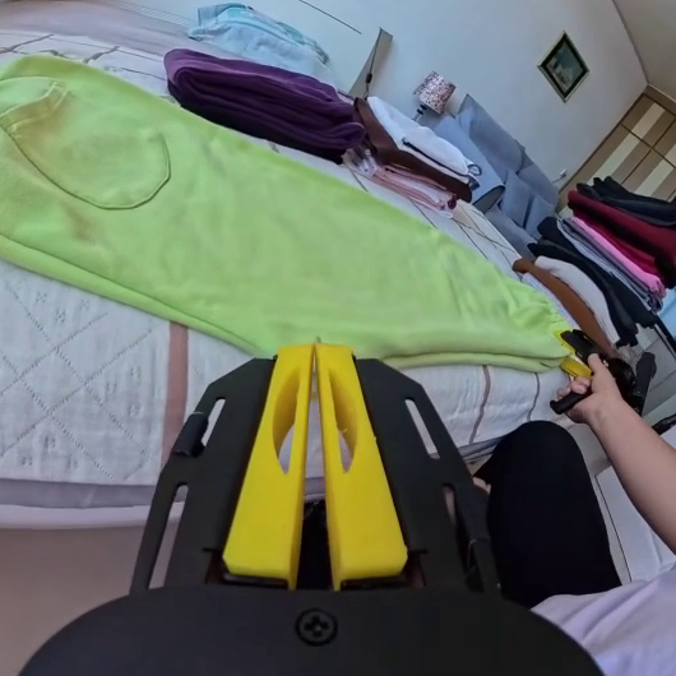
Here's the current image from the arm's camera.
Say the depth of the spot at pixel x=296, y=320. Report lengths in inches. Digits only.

12.0

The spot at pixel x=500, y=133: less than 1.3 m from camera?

no

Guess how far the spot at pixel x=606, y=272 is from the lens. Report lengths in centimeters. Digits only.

77.5

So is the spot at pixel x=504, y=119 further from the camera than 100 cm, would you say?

yes

